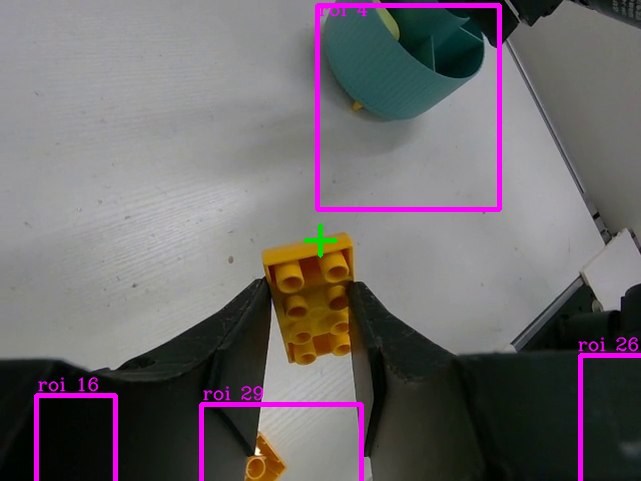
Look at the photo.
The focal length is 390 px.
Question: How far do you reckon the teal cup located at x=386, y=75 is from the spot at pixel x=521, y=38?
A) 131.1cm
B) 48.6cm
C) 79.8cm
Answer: B

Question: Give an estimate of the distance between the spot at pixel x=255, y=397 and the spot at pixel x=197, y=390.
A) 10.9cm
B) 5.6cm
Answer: B

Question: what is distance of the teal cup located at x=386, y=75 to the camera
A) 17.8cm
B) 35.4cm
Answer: B

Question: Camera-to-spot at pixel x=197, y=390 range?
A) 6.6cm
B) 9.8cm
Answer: A

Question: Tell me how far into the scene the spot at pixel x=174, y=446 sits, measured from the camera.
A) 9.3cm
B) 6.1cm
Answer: B

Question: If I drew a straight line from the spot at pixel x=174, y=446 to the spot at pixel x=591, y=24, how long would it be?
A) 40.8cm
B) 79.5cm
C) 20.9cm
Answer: B

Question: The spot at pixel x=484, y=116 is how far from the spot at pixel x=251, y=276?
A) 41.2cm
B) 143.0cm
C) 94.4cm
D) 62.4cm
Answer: A

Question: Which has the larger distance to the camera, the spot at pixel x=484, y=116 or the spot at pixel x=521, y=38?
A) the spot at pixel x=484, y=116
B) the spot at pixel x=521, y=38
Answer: B

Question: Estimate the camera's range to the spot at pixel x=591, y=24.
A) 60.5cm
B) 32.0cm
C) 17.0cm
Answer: A

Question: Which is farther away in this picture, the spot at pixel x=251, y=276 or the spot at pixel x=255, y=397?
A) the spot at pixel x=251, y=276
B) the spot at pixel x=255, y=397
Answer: A

